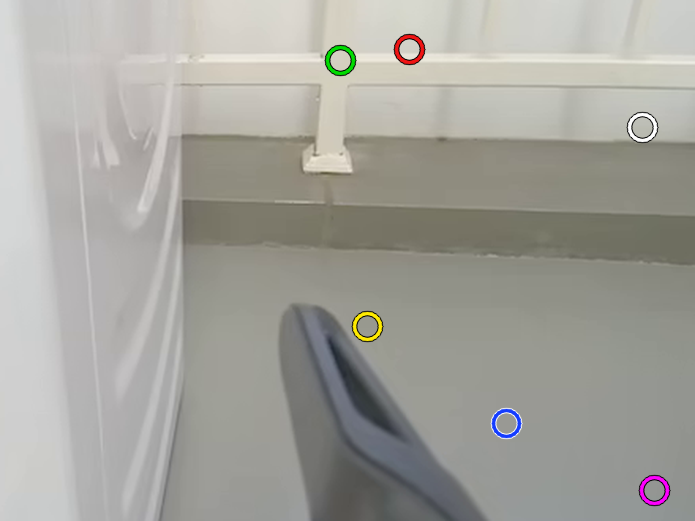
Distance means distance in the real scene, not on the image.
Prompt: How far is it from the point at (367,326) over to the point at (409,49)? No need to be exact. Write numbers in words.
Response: Forty-six centimetres.

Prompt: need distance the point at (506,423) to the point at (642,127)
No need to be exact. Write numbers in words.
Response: Seventy-one centimetres.

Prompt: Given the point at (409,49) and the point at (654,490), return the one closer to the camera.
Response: The point at (654,490).

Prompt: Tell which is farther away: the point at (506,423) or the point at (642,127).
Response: The point at (642,127).

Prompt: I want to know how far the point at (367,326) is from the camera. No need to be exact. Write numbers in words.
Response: One hundred three centimetres.

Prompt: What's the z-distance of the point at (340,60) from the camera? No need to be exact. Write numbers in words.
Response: One hundred twenty centimetres.

